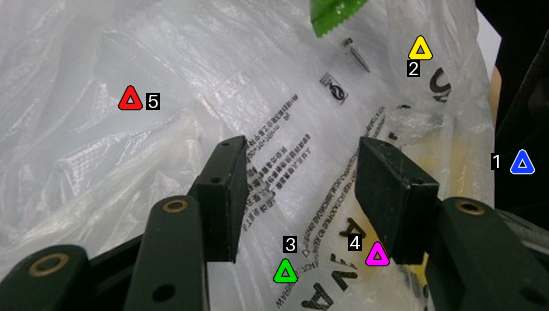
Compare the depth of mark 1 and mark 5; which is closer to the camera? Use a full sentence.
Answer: Of the two, mark 1 and mark 5, the one nearest the camera is mark 5.
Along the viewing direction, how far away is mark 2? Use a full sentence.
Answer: Relative to the camera, mark 2 sits at a depth of 196 millimetres.
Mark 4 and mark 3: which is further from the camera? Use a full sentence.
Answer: Comparing how far mark 4 and mark 3 are from the camera, the farther is mark 4.
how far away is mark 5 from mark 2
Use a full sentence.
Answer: The real-world distance between mark 2 and mark 5 is approximately 188 millimetres.
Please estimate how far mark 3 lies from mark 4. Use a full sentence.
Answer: In the real scene, mark 3 and mark 4 are separated by 60 millimetres, point to point.
